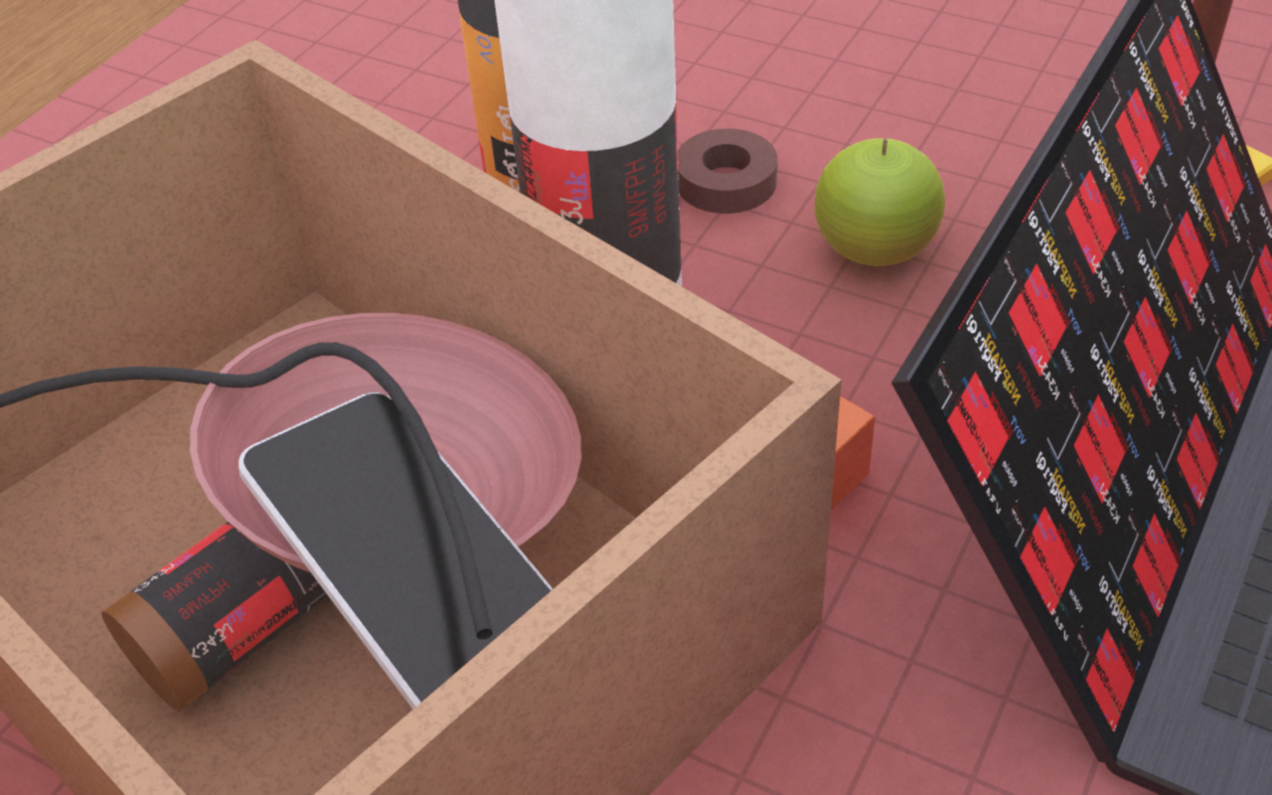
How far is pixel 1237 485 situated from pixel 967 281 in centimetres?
25.4

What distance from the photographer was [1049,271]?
61.9 cm

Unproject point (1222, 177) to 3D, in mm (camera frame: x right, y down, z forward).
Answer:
(316, -119, 766)

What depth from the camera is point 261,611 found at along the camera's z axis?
665 mm

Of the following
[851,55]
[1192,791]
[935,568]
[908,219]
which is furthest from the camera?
[851,55]

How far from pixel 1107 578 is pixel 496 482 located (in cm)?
28.9

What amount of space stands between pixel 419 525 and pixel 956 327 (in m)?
0.24

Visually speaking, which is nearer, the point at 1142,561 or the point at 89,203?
the point at 1142,561

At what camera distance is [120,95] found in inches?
41.28

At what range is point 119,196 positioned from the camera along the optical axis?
0.74 metres

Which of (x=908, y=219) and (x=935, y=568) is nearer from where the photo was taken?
(x=935, y=568)

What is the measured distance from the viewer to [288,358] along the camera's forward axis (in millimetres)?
664

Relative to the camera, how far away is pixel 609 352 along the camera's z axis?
66.7cm

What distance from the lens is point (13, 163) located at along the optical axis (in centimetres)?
99.6

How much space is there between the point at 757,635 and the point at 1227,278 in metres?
0.33

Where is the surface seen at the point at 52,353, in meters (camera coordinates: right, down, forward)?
(-0.312, -0.024, 0.758)

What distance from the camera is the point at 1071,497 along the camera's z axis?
0.62m
